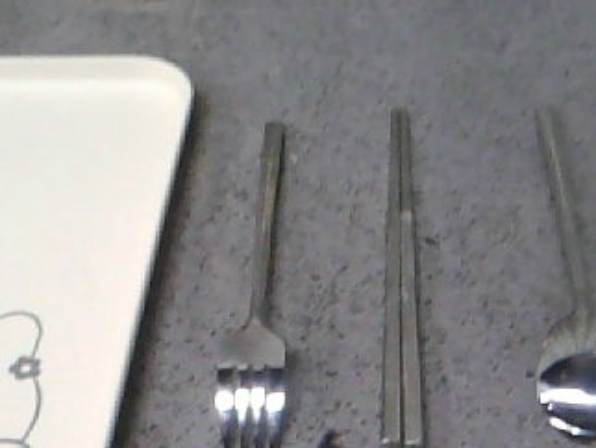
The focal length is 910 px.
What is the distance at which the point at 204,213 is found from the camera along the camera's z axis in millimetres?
390

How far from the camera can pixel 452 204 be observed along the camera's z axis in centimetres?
38.5

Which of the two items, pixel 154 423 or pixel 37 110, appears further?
pixel 37 110

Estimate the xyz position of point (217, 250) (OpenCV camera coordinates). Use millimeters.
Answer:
(-33, 11, 374)

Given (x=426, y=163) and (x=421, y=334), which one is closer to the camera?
(x=421, y=334)

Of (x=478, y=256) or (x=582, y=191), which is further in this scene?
(x=582, y=191)

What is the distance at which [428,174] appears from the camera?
39.9cm

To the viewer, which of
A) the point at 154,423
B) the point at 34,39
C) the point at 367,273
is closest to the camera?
the point at 154,423

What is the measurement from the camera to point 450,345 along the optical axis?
331 mm

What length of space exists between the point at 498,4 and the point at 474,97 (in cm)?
8.3

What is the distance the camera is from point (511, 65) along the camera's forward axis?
0.452 meters

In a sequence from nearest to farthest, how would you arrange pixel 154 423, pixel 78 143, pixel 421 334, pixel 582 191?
pixel 154 423
pixel 421 334
pixel 582 191
pixel 78 143

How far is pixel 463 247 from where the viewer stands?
14.44 inches

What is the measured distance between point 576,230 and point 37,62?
26.9cm

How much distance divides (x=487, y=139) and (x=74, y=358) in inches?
8.05

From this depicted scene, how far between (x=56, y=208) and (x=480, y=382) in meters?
0.196

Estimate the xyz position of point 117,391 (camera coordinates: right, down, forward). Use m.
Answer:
(-0.061, 0.057, 0.307)

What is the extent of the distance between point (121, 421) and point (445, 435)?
11.2 cm

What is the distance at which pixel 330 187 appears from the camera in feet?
1.304

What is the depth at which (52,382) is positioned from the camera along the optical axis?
12.91 inches

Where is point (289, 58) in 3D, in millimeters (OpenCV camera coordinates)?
(-4, -84, 469)

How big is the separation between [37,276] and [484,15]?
26.8 centimetres

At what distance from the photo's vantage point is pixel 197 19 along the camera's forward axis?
50.0 centimetres
